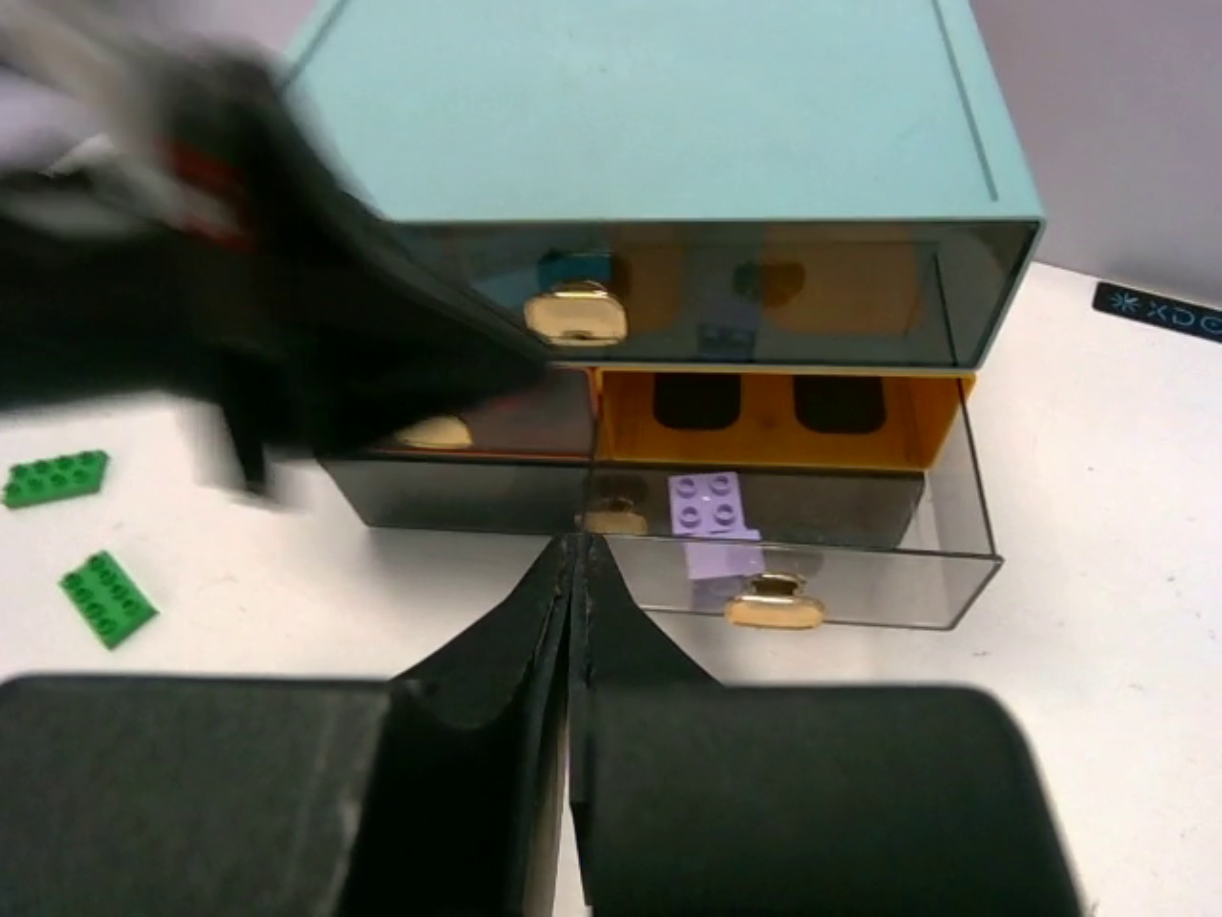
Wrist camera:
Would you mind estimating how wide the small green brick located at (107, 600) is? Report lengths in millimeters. 34
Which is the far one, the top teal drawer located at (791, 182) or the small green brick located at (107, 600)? small green brick
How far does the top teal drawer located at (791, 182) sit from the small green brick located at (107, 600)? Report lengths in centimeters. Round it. 46
